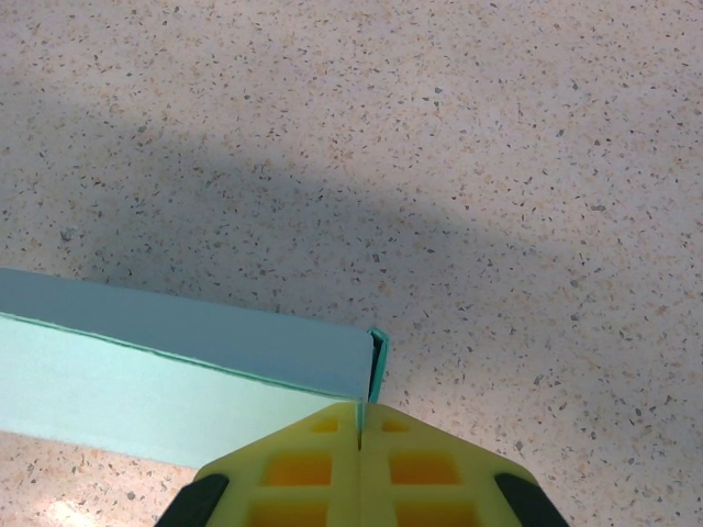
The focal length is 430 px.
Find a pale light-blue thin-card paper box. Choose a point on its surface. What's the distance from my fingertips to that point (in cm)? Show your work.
Where the fingertips would meet: at (359, 427), depth ≈ 9.3 cm
Pale light-blue thin-card paper box: at (171, 379), depth ≈ 10.2 cm
Forward = object depth - fingertip depth = 10.2 - 9.3 = 0.9 cm
Right of the fingertips ≈ -4.4 cm
Down from the fingertips ≈ -0.8 cm
Straight-line distance = sqrt(forward^2 + right^2 + down^2) = sqrt(0.9^2 + (-4.4)^2 + (-0.8)^2) = 4.6 cm
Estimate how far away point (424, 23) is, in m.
0.26
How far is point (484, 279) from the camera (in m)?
0.22
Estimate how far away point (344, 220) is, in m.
0.23
